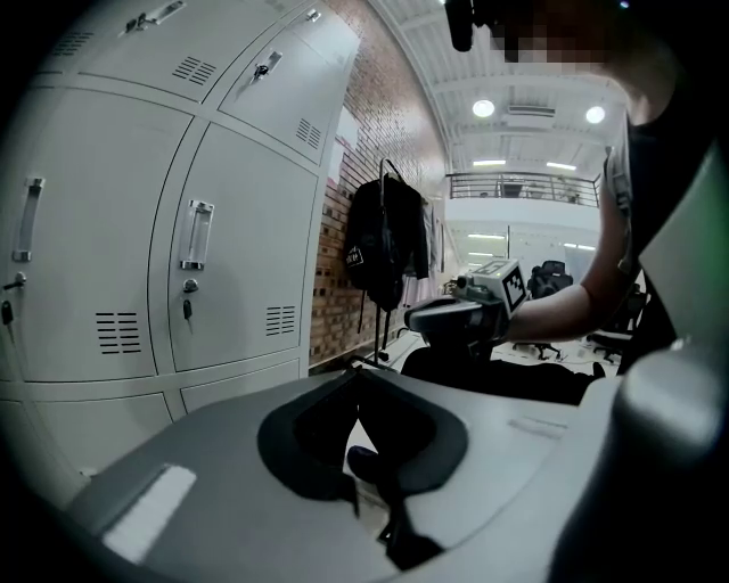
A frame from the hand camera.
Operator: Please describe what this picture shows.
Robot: The picture is a wide-angle view of an indoor space with grey lockers on the left, dark clothing hanging on a rack by a brick wall, a person in dark clothing on the right holding a device, and a balcony with a railing in the background.
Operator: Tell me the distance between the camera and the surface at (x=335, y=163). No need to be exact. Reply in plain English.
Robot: Depth: 995 mm.
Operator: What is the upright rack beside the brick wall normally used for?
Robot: It is normally used for hanging coats and other garments.
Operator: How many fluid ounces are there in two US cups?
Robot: 16 US fluid ounces
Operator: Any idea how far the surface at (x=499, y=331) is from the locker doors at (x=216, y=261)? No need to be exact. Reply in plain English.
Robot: Straight line: 448 mm.
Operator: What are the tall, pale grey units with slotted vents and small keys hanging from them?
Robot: They are lockers.
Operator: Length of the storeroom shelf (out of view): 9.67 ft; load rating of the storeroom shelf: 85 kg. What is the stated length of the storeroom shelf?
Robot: 9.67 ft
